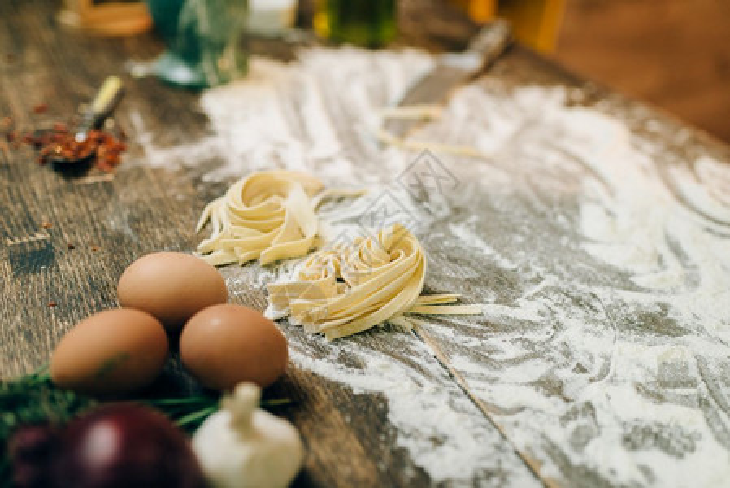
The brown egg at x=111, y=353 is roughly 37 millimetres across.
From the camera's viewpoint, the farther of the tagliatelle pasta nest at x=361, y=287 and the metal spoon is the metal spoon.
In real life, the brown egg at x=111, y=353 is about 54 millimetres long.
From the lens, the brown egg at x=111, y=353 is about 451 millimetres away.
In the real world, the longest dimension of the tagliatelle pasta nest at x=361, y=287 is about 109 millimetres.
